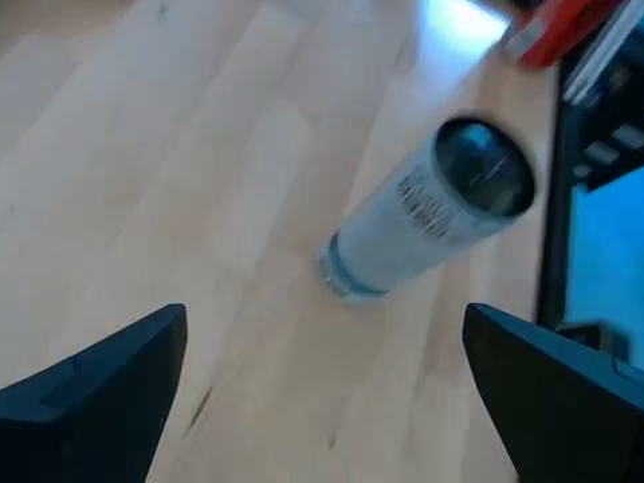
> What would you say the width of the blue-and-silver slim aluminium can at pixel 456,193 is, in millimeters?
Just about 50 millimeters.
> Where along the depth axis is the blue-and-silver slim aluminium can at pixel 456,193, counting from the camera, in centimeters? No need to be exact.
It's 19 centimeters away.
